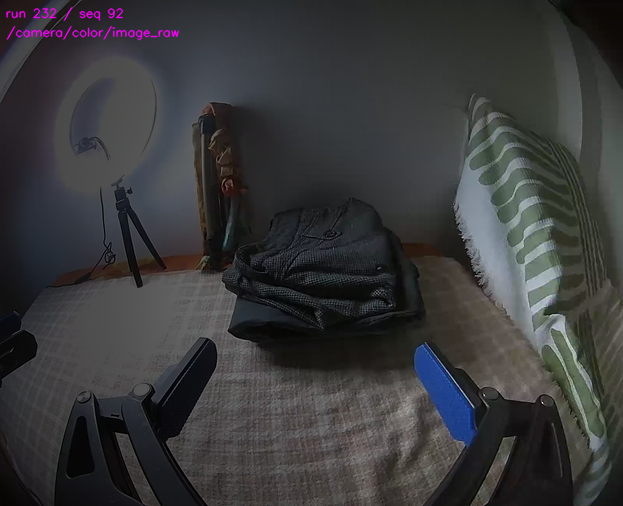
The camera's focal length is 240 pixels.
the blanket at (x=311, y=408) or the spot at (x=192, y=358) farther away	the blanket at (x=311, y=408)
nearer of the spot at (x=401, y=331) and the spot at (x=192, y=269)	the spot at (x=401, y=331)
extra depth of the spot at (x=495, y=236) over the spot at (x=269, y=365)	3.8 inches
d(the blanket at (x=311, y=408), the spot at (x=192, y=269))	14.3 inches
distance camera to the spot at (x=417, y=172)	18.3 inches
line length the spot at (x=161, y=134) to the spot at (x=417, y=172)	21.7 inches
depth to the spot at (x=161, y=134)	13.7 inches
